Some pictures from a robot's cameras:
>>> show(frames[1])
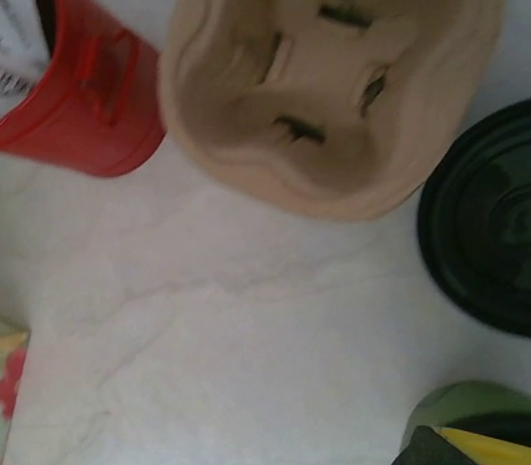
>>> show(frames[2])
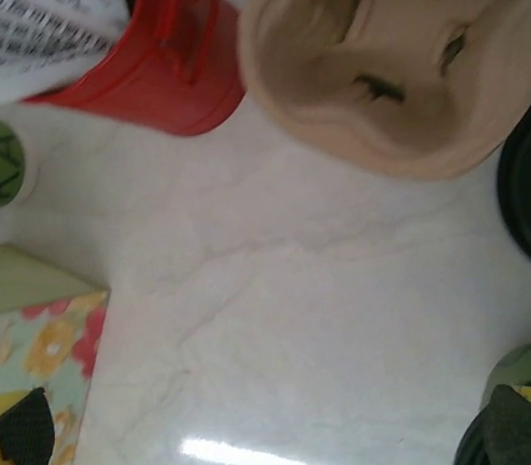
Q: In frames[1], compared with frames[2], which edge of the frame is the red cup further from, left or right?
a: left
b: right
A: b
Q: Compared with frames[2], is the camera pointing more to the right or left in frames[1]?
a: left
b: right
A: b
